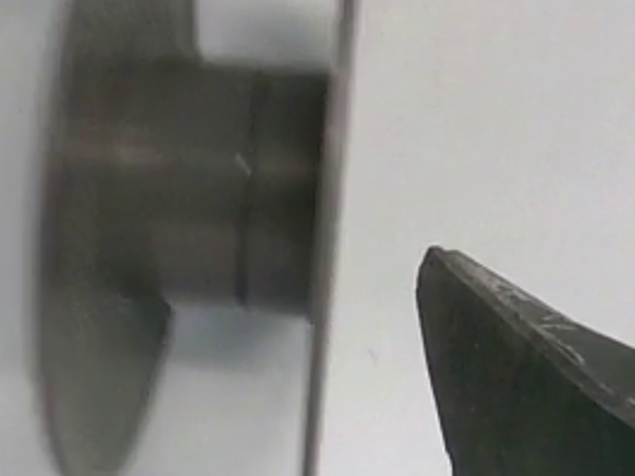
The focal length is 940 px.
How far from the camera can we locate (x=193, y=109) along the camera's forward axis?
26.9cm

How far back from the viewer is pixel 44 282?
0.215 metres

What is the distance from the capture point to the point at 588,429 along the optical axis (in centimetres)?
9.4

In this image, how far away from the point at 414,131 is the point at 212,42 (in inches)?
3.66

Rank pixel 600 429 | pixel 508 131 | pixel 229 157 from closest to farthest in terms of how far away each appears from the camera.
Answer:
pixel 600 429 < pixel 229 157 < pixel 508 131

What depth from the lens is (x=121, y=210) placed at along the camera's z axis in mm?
272

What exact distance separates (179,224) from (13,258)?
6.36 inches

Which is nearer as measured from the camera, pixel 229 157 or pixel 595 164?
pixel 229 157

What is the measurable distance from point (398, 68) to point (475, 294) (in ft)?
0.915

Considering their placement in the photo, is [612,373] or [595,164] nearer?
[612,373]

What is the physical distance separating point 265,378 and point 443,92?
0.465ft

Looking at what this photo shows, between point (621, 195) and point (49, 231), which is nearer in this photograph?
point (49, 231)

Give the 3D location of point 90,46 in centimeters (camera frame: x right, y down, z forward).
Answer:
(-5.7, -4.8, 22.9)

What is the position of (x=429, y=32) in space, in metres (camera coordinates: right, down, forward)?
(0.045, -0.086, 0.394)

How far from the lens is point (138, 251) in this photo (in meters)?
0.282

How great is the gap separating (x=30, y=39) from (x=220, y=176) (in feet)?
0.581

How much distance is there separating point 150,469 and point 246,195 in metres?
0.189

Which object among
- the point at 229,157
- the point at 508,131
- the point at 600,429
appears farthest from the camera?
the point at 508,131

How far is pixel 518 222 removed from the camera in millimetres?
399

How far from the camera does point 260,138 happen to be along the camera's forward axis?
26.7 centimetres

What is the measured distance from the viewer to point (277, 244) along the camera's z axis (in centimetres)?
27.7

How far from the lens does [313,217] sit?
0.268 metres

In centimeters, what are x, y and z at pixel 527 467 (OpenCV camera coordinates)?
(2.3, 2.5, 11.0)
